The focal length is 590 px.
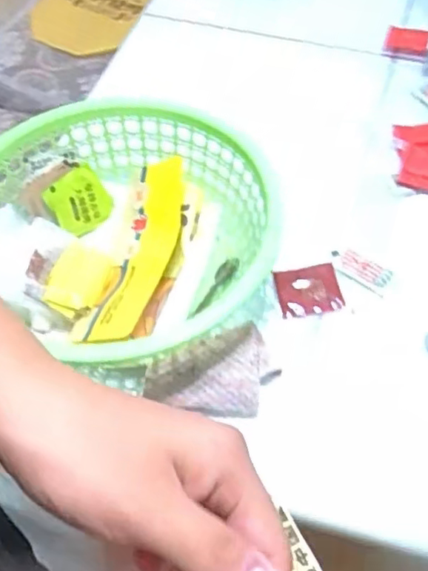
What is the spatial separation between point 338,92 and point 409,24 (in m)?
0.136

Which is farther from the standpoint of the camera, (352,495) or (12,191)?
(12,191)

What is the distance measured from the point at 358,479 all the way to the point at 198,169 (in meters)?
0.387

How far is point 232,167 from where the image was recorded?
662 mm

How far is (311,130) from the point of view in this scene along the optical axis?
1030mm

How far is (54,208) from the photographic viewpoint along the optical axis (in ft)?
2.175

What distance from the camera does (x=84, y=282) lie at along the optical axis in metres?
0.636

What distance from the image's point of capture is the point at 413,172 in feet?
2.373

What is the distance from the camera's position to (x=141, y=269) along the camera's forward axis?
2.088 ft

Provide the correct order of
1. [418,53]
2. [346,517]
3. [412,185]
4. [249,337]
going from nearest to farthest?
[346,517] < [249,337] < [412,185] < [418,53]

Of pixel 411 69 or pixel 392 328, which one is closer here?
pixel 392 328

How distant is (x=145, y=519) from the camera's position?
0.640ft

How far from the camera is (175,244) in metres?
0.648

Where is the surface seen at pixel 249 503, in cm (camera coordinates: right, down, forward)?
(1.3, 8.3, 21.7)

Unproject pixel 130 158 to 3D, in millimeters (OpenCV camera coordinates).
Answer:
(-96, -146, 718)

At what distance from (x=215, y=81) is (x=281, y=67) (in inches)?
4.72

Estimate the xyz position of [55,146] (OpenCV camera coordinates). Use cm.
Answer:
(-17.4, -15.1, 68.6)

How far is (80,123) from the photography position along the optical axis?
676 mm

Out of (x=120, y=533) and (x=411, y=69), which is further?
(x=411, y=69)

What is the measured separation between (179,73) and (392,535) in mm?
830

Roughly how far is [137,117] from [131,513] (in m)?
0.552

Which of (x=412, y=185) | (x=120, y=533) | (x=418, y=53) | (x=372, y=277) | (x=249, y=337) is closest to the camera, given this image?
(x=120, y=533)

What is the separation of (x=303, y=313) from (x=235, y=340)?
88 millimetres
